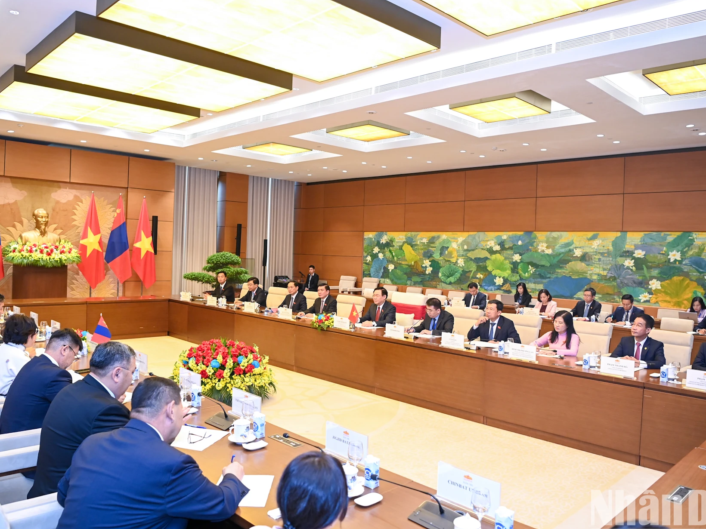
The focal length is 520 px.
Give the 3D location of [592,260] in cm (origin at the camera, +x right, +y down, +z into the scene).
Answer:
(441, -7, 962)

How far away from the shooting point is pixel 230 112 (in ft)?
27.0

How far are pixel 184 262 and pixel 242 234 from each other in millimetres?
1656

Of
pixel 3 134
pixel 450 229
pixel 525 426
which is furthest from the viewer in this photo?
pixel 450 229

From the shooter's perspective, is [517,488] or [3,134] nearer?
[517,488]

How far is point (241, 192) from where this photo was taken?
13505mm

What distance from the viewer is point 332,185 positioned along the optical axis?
1418 centimetres

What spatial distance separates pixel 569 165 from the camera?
32.3 ft

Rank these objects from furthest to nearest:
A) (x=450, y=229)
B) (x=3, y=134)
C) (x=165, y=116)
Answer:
(x=450, y=229) > (x=3, y=134) > (x=165, y=116)

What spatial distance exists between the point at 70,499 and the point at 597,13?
5169 mm

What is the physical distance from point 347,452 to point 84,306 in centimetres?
711

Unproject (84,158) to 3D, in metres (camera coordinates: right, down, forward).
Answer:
(-5.21, -2.07, 10.01)

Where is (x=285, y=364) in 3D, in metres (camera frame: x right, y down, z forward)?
(-0.92, 1.36, 7.06)

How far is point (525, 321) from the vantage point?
20.7 feet

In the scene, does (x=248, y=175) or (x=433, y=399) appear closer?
(x=433, y=399)

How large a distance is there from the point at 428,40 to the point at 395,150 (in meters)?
4.87

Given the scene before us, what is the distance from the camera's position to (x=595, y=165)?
9.51m

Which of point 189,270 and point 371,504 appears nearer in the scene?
point 371,504

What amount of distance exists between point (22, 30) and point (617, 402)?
6.55 meters

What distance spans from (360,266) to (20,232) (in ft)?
24.4

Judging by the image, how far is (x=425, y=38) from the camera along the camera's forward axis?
4.67 metres

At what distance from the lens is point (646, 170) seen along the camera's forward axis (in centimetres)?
892

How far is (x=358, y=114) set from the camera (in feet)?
22.8
